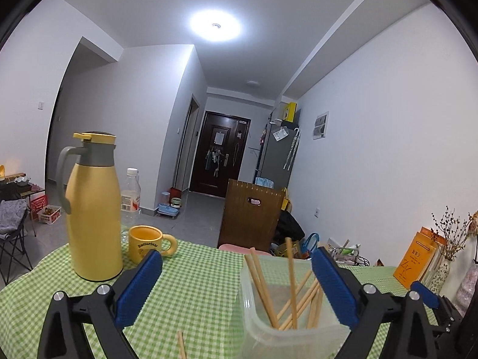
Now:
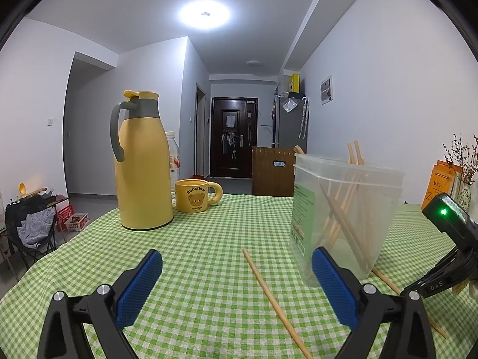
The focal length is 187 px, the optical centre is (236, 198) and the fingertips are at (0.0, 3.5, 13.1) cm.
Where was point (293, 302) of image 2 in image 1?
out of view
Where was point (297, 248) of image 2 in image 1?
[235, 337]
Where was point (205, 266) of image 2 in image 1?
[139, 344]
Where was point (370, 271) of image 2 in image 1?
out of view
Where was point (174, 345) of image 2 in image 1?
out of view
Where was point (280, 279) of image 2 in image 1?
out of view
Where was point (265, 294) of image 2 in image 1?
out of view
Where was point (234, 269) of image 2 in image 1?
[165, 352]
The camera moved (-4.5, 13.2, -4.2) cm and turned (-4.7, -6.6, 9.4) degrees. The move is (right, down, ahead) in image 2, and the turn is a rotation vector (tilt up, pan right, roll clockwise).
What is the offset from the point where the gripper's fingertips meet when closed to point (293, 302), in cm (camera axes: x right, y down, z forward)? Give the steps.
Match in image 1: out of view, so can't triangulate
Depth ≈ 20.6 cm
Right of the camera ≈ 7.4 cm
Down from the camera ≈ 13.5 cm
From the fingertips = (right, down, depth) − fingertips = (7.4, 13.5, 20.6) − (0.0, 3.5, 13.1) = (7.4, 10.0, 7.5) cm
Would the fingertips close on that exact spot? no
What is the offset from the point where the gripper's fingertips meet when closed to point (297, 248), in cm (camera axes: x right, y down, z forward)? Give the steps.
Match in image 1: (235, 337)
Lens distortion: too large to triangulate
Depth ≈ 28.2 cm
Right of the camera ≈ 9.9 cm
Down from the camera ≈ 8.1 cm
From the fingertips = (right, down, depth) − fingertips = (9.9, 8.1, 28.2) − (0.0, 3.5, 13.1) = (9.9, 4.6, 15.1) cm
Would the fingertips close on that exact spot? no
